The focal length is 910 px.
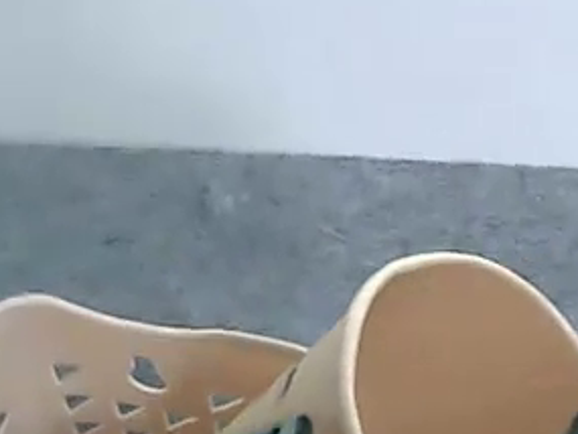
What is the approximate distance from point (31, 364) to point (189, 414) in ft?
0.15

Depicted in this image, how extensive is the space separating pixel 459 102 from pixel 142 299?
0.647 ft

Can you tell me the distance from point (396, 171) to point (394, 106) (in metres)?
0.04

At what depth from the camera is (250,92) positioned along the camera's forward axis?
50.0 cm

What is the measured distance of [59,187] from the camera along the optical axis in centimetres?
50.8

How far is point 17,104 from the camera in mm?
520

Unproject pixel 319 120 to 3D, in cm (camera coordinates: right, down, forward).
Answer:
(1.7, -5.3, 51.0)

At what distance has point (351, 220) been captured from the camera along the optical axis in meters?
0.49

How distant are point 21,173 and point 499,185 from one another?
0.26 meters

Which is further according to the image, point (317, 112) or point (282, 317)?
point (317, 112)

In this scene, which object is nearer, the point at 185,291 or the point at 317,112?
the point at 185,291

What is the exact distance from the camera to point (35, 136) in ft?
1.75

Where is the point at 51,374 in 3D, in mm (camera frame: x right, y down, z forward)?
(-68, 45, 269)

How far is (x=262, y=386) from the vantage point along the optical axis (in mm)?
254

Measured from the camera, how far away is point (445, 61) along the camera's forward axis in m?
0.48

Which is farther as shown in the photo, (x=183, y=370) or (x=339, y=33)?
(x=339, y=33)

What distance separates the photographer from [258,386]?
25.5 centimetres

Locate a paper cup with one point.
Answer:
[463, 388]
